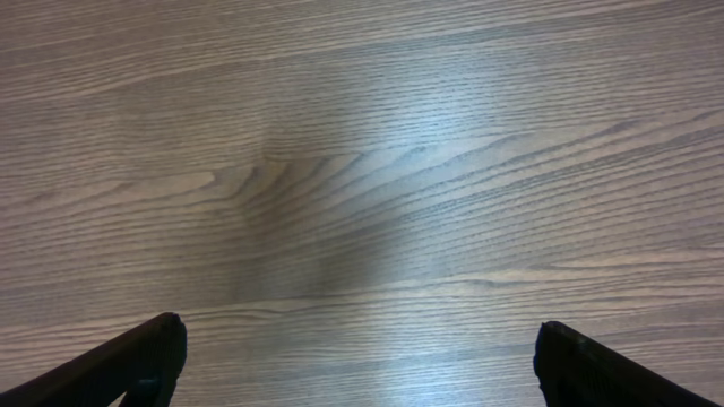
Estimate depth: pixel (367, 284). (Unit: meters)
I'd estimate 0.336 meters.
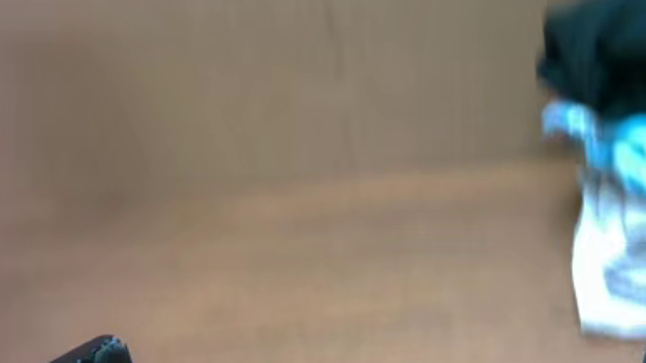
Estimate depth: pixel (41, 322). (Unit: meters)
I'd estimate 0.509 meters.
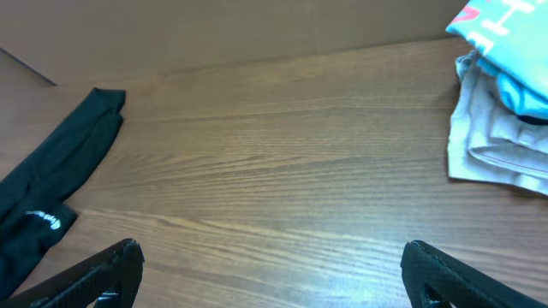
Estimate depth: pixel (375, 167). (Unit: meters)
I'd estimate 0.401 meters.
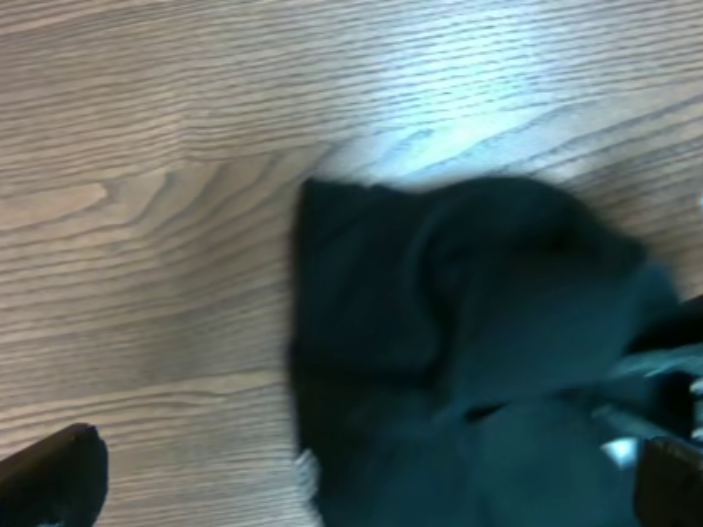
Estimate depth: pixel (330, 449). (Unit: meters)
I'd estimate 0.325 meters.
